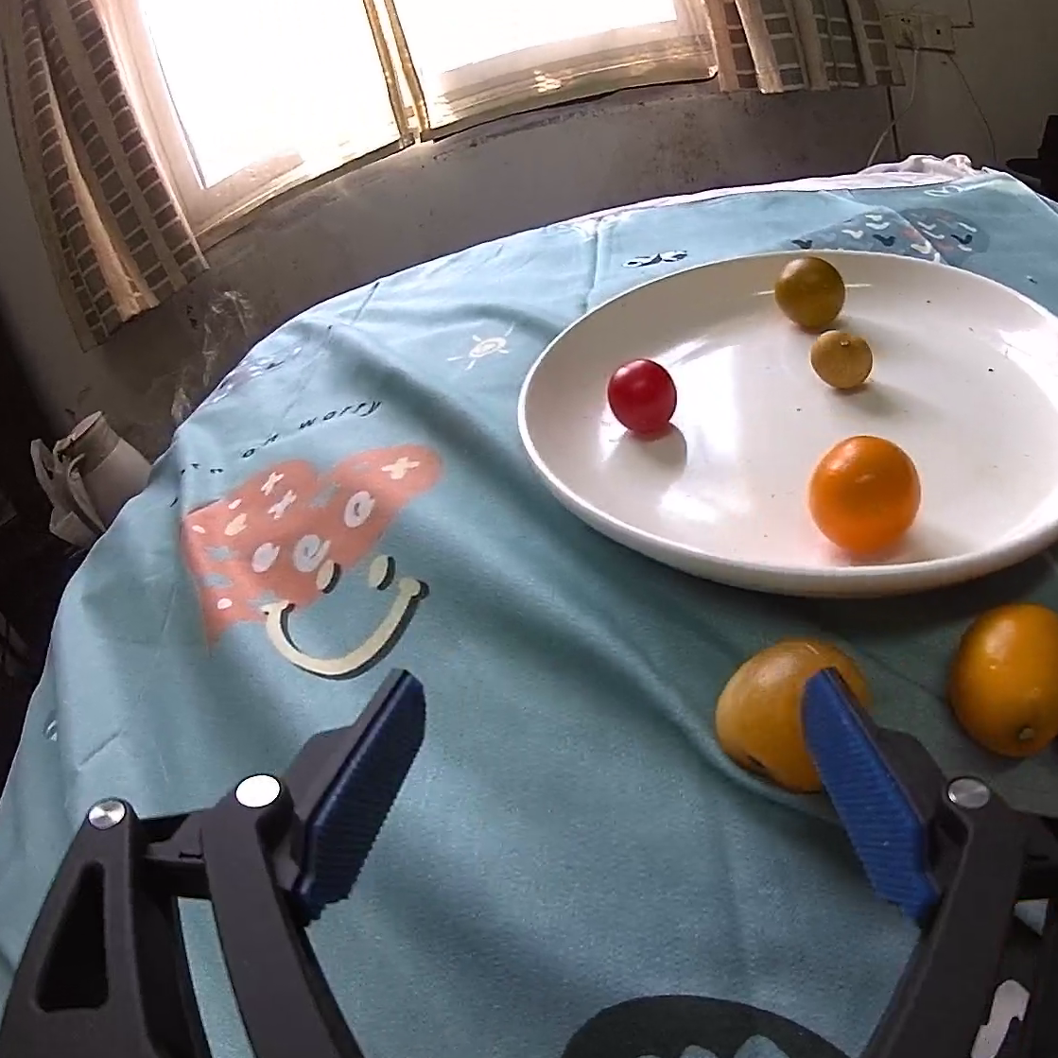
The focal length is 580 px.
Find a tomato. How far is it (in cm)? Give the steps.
Location: (643, 391)
Edge pixels: (641, 359), (641, 434)
Apparent size = 434 - 359 = 75 px
Actual size ≈ 3.1 cm
Distance from the camera = focal length * actual size / apparent size = 580 * 3.1 / 75 = 24.0 cm
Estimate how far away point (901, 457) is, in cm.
16.0
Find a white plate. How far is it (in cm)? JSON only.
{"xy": [999, 405], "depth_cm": 21.0}
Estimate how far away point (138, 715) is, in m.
0.18
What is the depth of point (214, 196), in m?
0.83
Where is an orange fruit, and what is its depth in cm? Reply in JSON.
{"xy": [863, 486], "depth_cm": 15.6}
